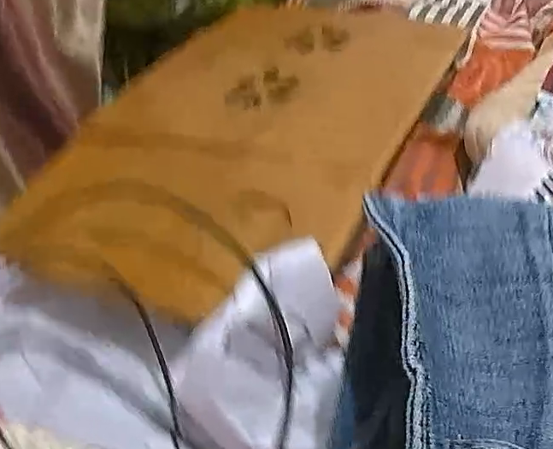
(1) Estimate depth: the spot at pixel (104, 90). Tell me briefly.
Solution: 1489 mm or so.
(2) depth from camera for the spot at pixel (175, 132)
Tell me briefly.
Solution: Its depth is about 497 mm.
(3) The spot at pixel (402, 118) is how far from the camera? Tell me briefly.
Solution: Estimated at 464 mm.
